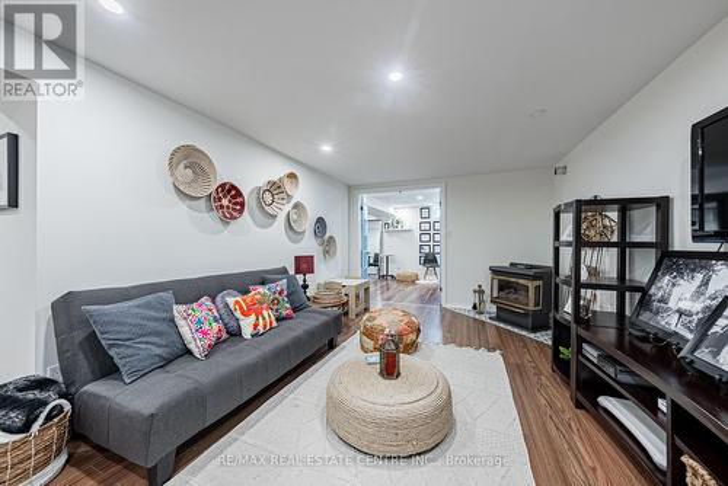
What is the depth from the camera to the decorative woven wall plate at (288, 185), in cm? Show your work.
Edges: (283, 174), (294, 196)
True size across the line of sight ≈ 34.9 cm
Size in the image = √((294 - 283)² + (196 - 174)²) = 25 px
Focal length ≈ 270 px
Depth = focal length · true size / size in the image = 270 · 34.9 / 25 = 376.9 cm
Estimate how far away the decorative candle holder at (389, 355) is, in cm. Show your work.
Edges: (389, 331), (389, 379)
True size across the line of sight ≈ 31.0 cm
Size in the image = 379 - 331 = 48 px
Depth = focal length · true size / size in the image = 270 · 31.0 / 48 = 174.4 cm
